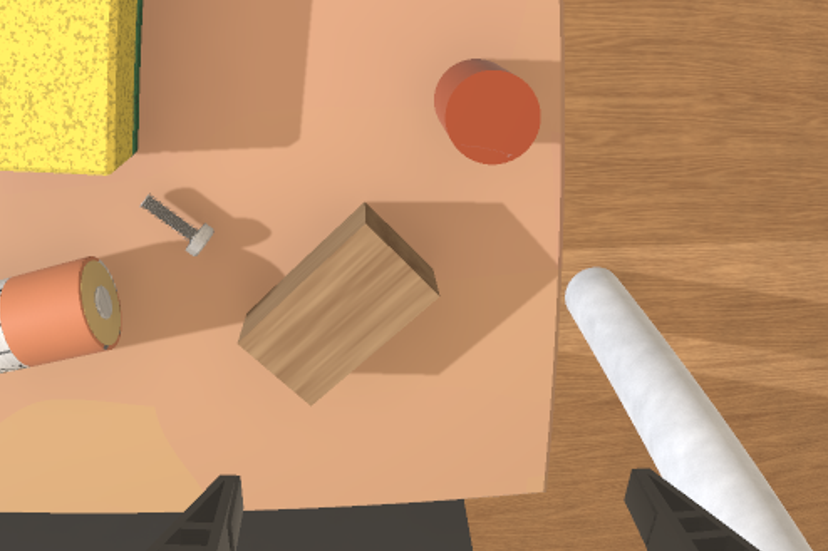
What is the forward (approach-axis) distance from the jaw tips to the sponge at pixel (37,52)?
7.4 centimeters.

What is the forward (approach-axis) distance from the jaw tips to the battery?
7.3 centimeters.

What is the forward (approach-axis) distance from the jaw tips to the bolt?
9.7 centimeters.

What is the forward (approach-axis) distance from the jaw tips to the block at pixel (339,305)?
8.1 centimeters.

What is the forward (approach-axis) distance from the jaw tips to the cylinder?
7.0 centimeters.

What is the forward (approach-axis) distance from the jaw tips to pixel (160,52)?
10.3 centimeters.

